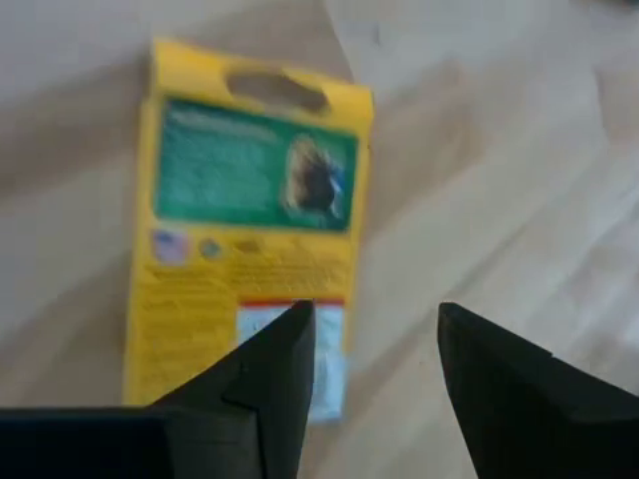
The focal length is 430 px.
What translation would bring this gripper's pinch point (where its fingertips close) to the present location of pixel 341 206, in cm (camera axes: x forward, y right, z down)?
(4.0, -0.7, -3.1)

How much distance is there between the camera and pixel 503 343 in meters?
0.079

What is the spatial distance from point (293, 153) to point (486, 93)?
9.9cm

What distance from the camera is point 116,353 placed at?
12.5 cm

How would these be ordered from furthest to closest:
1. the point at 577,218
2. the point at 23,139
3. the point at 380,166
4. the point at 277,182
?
the point at 577,218, the point at 380,166, the point at 277,182, the point at 23,139

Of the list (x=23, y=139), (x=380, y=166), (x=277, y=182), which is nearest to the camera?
(x=23, y=139)

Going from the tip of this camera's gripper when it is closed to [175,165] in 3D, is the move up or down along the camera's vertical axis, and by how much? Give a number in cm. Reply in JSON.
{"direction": "up", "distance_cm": 4.0}

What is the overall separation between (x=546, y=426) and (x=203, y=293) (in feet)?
0.312

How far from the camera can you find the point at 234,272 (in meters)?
0.131

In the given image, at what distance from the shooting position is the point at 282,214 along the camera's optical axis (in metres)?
0.136

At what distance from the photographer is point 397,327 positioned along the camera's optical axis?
17.6 cm

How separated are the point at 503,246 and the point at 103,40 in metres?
0.177

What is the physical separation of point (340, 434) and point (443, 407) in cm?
5.6

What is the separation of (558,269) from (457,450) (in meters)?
0.108

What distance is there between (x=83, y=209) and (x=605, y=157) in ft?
0.833

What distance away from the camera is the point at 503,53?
183 mm

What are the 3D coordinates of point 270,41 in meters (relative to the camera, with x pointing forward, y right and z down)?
(0.135, -0.015, -0.061)

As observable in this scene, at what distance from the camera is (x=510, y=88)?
189 mm

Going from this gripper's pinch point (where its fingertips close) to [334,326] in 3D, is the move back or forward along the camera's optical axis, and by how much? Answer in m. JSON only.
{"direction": "forward", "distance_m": 0.049}

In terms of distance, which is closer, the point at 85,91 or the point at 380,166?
the point at 85,91

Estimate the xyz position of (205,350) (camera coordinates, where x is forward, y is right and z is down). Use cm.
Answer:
(12.9, -3.4, 3.3)

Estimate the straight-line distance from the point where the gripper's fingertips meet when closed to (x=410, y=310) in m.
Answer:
0.074

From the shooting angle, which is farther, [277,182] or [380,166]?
[380,166]

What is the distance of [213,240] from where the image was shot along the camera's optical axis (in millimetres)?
126

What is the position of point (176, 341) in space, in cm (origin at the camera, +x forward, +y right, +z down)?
(12.6, -4.1, 2.9)

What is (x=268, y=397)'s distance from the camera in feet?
0.209

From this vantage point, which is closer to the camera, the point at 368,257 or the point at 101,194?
the point at 101,194
